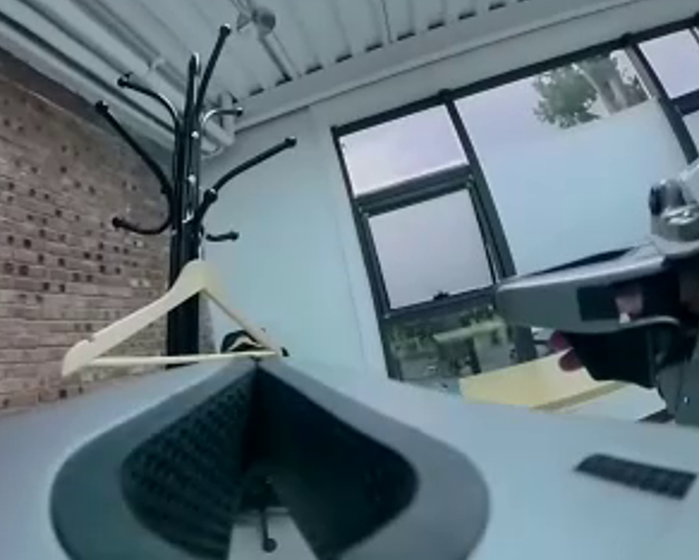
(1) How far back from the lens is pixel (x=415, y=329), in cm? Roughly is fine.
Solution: 254 cm, roughly.
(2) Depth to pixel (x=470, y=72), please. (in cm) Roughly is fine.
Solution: Estimated at 243 cm.
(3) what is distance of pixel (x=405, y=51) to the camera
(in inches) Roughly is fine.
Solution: Its depth is about 90 in.
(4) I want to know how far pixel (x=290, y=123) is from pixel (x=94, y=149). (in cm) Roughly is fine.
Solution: Approximately 152 cm.
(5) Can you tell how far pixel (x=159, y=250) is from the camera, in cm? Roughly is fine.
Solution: Roughly 203 cm from the viewpoint.
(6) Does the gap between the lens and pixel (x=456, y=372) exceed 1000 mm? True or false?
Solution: True
